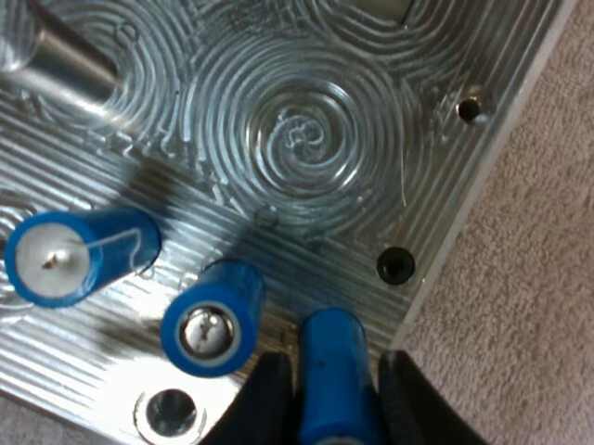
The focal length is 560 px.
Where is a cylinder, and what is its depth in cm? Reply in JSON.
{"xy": [65, 255], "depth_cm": 10.6}
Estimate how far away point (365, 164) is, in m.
0.155
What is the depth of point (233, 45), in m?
0.151
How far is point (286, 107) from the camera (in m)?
0.153
